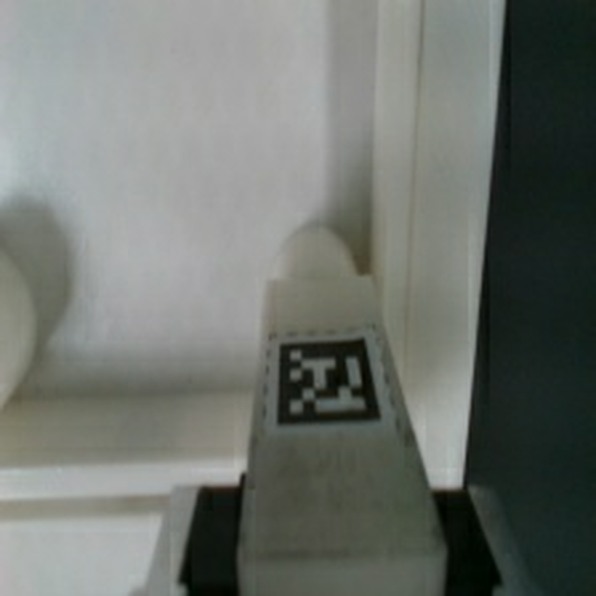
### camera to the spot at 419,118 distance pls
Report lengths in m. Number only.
0.111

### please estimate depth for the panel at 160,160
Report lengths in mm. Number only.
137

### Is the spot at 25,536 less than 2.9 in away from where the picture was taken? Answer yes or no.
No

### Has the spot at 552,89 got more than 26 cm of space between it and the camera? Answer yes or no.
No

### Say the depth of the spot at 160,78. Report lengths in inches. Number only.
5.2

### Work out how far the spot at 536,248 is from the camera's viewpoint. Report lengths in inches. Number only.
5.9

